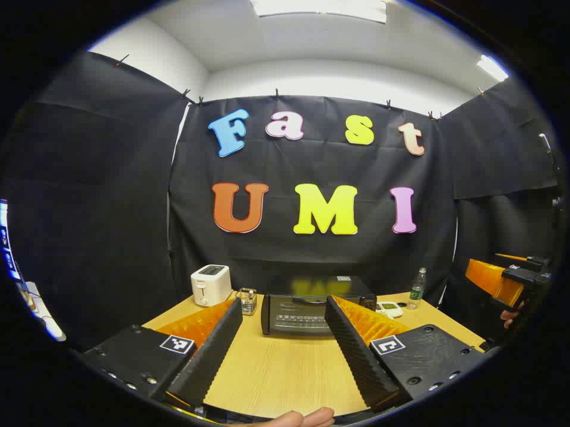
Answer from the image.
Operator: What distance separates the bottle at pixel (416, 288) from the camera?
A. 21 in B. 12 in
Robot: A
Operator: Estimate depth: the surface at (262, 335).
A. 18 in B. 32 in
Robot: A
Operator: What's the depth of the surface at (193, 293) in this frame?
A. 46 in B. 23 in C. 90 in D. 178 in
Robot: B
